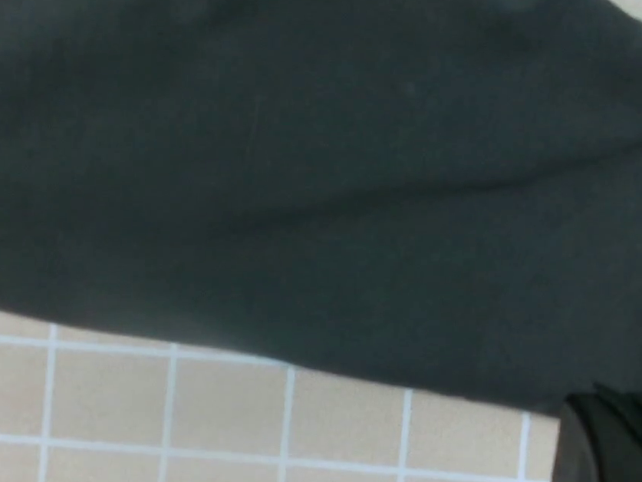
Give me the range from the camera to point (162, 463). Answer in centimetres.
Estimated at 27.9 centimetres.
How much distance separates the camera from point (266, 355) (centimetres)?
27.7 centimetres or so.
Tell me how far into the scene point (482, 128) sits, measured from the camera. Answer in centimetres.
27.3 centimetres or so.
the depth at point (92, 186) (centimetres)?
Point (92, 186) sits about 28.2 centimetres away.
